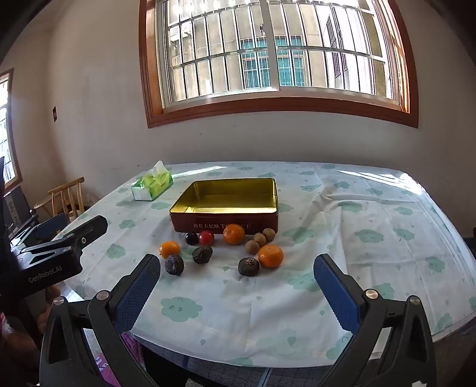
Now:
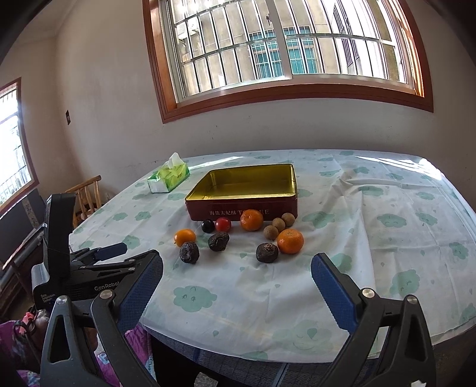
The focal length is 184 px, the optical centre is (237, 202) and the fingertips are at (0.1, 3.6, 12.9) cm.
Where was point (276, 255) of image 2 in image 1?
[257, 269]
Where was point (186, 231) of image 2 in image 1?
[171, 243]
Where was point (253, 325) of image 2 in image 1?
[238, 334]
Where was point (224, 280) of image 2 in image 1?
[209, 292]
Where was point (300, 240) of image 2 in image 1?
[280, 255]
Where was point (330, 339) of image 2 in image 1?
[310, 346]
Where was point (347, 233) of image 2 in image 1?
[325, 249]
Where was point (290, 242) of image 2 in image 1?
[270, 257]
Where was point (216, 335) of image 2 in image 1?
[203, 343]
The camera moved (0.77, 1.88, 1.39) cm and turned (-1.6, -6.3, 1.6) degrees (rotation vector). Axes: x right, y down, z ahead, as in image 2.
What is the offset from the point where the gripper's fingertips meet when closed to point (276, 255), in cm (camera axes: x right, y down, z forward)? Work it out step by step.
Same point in image 1: (257, 269)
Lens distortion: small
Without the rotation = (257, 269) rotated by (1.6, 6.3, -1.6) degrees = (279, 264)
Shift in y = 264 - 255 = 9 px, too small to triangulate
Estimated depth: about 26.2 cm
Right of the camera: about 5.8 cm
Down from the camera: about 7.9 cm
From the fingertips = (right, down, depth) - fingertips = (5.8, 7.9, 26.2) - (0.1, 3.6, 12.9) = (5.7, 4.3, 13.3) cm
Between the fingers? no
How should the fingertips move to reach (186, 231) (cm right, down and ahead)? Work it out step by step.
Same point in image 1: (171, 243)
Lens distortion: small
Without the rotation = (171, 243) rotated by (1.6, 6.3, -1.6) degrees = (194, 238)
Shift in x = 194 - 186 = 8 px, too small to triangulate
Estimated depth: about 32.7 cm
Right of the camera: about -9.3 cm
Down from the camera: about 5.3 cm
From the fingertips = (right, down, depth) - fingertips = (-9.3, 5.3, 32.7) - (0.1, 3.6, 12.9) = (-9.4, 1.7, 19.8) cm
Between the fingers? no
